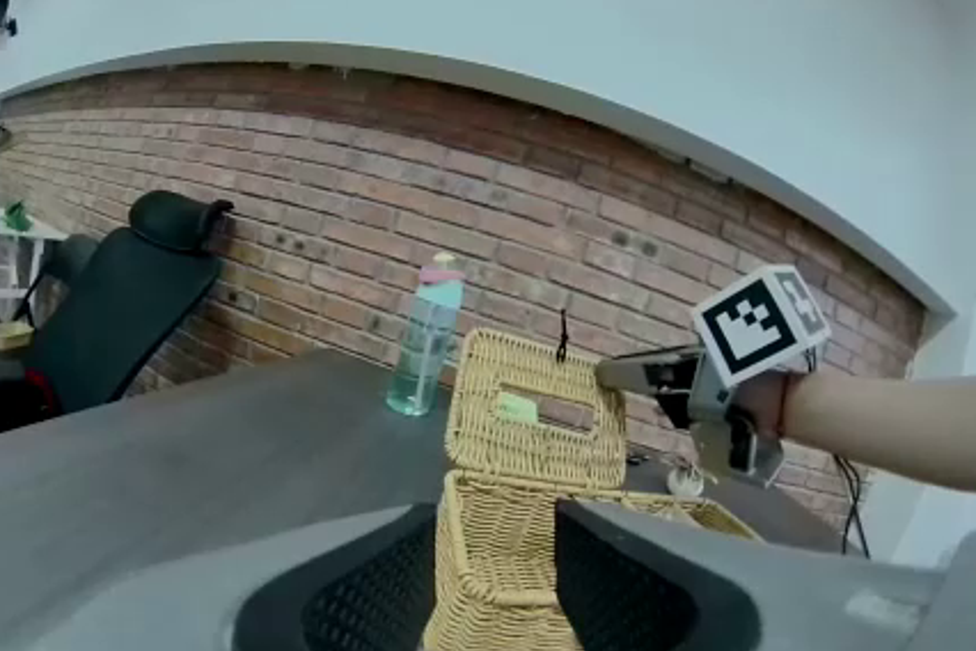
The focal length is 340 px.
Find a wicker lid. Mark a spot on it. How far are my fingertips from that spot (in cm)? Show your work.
Where the fingertips would meet: at (533, 494), depth: about 11.0 cm
Wicker lid: at (489, 438), depth: about 29.7 cm
Forward = object depth - fingertip depth = 29.7 - 11.0 = 18.7 cm
Right of the fingertips: about -2.6 cm
Down from the fingertips: about 3.8 cm
Total distance = sqrt(forward^2 + right^2 + down^2) = sqrt(18.7^2 + (-2.6)^2 + 3.8^2) = 19.3 cm
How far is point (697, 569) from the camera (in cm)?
6.3
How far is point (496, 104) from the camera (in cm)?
73.3
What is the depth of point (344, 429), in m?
0.439
